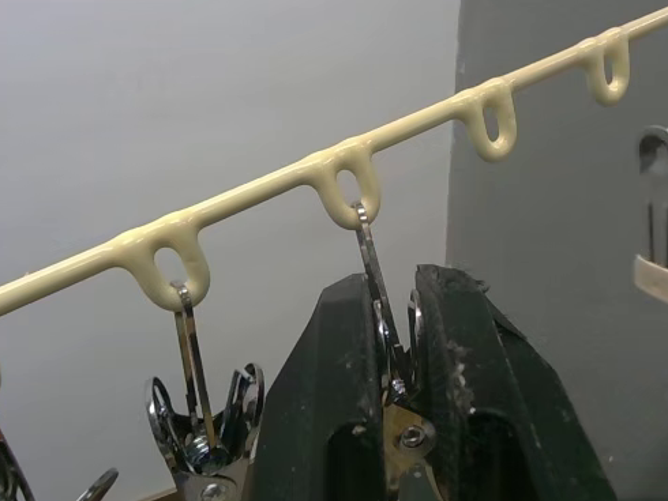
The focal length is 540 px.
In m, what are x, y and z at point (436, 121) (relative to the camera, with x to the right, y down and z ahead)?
(0.023, -0.029, 0.120)

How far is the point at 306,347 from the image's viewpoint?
77 millimetres

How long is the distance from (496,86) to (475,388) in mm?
81

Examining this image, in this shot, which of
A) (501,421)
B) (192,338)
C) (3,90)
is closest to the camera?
(501,421)

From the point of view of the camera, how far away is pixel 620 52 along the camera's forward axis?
0.451 ft

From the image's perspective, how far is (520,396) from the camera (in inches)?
2.59

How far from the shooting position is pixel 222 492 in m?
0.101

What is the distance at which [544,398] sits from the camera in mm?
67

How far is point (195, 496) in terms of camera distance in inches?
4.00

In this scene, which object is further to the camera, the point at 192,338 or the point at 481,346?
the point at 192,338

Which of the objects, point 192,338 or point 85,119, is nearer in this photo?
point 192,338

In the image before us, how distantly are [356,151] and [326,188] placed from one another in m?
0.010

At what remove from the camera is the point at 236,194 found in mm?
101

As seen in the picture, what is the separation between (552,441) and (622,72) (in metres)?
0.119

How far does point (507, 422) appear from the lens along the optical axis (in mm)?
63

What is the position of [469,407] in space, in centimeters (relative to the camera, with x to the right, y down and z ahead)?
(1.7, 1.9, 6.4)

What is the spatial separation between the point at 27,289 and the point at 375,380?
7.0 centimetres

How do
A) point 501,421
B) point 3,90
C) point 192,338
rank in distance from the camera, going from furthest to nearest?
point 3,90, point 192,338, point 501,421

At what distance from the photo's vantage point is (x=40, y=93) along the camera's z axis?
703mm

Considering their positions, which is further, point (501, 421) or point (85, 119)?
point (85, 119)

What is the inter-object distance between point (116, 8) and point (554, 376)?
78.8cm

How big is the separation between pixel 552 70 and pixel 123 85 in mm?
729

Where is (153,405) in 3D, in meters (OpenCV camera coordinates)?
(-0.037, 0.032, 0.111)
